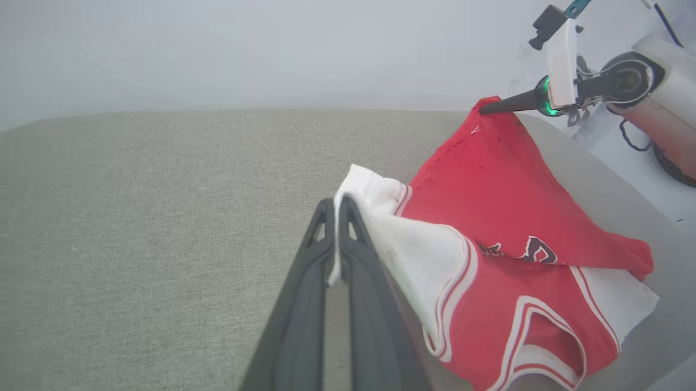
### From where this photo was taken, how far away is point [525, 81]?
78.5 cm.

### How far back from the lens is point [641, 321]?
30.1 cm.

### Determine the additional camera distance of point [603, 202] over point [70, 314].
23.6 cm.

